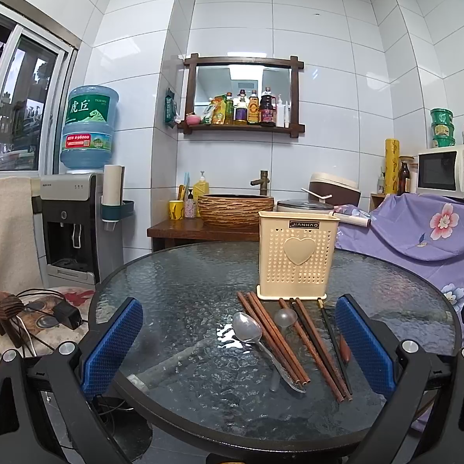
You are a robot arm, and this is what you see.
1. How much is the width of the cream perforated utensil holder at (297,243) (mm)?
132 mm
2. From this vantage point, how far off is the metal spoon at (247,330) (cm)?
30.5 cm
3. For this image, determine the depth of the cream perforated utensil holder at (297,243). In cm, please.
40.3 cm
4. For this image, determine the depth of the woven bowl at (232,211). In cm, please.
105.8 cm
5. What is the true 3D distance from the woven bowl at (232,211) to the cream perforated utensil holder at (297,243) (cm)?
67.6 cm
